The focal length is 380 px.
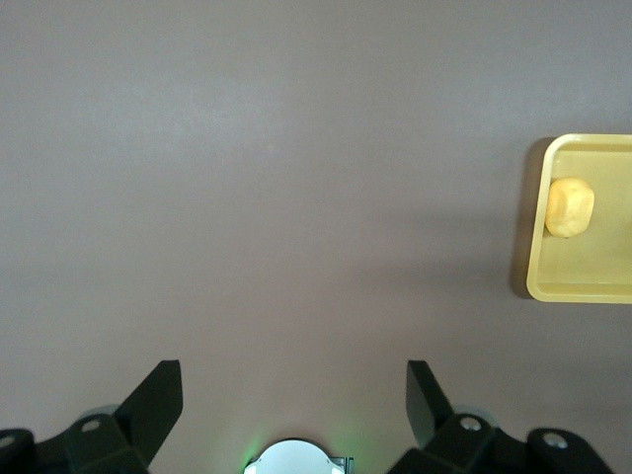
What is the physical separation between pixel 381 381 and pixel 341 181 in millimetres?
343

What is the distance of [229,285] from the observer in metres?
0.617

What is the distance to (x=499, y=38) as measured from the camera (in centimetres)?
53.4

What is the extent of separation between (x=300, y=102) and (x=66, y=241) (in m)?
0.434

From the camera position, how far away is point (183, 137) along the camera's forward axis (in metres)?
0.572

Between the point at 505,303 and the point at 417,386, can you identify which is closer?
the point at 417,386

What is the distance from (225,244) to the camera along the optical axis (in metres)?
0.603

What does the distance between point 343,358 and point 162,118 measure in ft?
1.555

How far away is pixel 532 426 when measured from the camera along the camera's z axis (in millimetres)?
654

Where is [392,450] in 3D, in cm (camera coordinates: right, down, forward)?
(13.0, 37.0, 67.2)

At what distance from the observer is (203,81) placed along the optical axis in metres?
0.554

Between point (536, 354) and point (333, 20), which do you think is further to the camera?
point (536, 354)

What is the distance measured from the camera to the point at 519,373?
2.087 ft

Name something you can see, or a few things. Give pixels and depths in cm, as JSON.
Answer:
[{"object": "tray", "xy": [582, 291], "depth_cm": 59.7}, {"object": "potato", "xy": [570, 208], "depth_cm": 54.5}]

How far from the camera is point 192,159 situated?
0.578m

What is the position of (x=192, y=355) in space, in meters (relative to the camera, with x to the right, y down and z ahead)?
(-0.215, 0.194, 0.646)

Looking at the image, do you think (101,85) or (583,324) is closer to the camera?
(101,85)

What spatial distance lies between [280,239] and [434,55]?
34.9 centimetres
